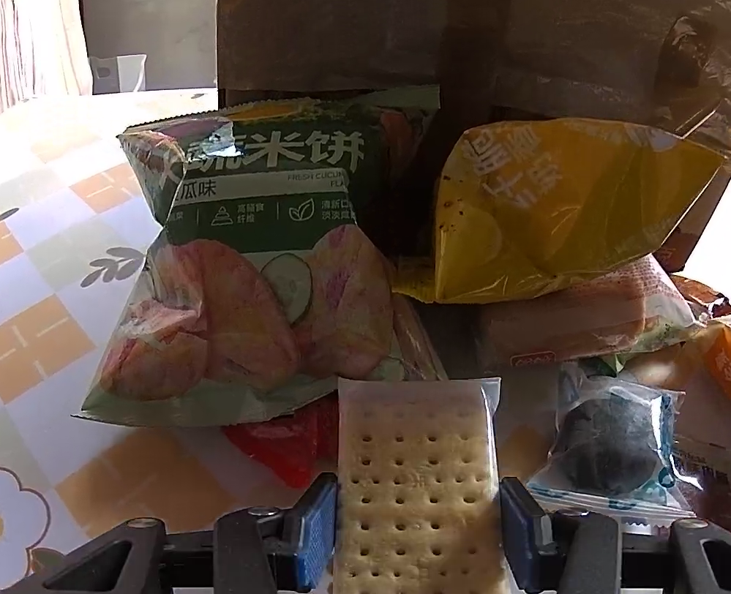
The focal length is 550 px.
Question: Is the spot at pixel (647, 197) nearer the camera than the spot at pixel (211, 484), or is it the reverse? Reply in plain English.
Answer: The spot at pixel (647, 197), it seems.

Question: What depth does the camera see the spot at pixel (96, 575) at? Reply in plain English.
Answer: I'd estimate 7.5 centimeters.

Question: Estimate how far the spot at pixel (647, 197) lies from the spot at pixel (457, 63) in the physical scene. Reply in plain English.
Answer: 11.2 centimeters or so.

